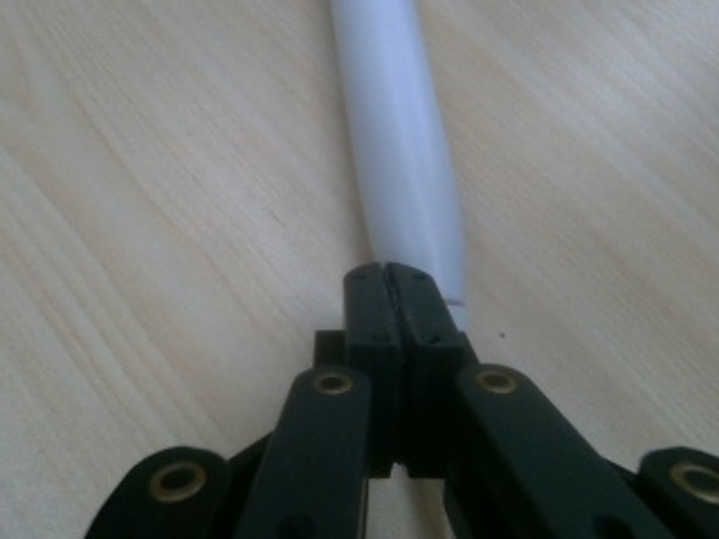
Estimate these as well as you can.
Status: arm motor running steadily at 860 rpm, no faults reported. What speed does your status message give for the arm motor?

The arm motor is running at 860 rpm.

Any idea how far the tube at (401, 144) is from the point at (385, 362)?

About 5.9 centimeters

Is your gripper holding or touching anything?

The jaws are closed right by the end of a long whitish object, but it's hard to tell whether they are touching it.

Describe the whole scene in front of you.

A black gripper with brass-coloured rings at its joints reaches in from the bottom of the view, with its jaws together. Just beyond the jaw tips, a smooth, pale white or bluish-white elongated object extends out of the top of the view. Everything is set against a light surface with a wood-grain pattern.

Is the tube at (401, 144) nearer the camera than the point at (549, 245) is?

Yes

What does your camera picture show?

It shows a black robotic gripper with its jaws at the end of a long, smooth whitish object on a light wood-grain surface.

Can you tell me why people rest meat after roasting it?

Resting lets the juices settle back into the meat, so less runs out when it is carved.

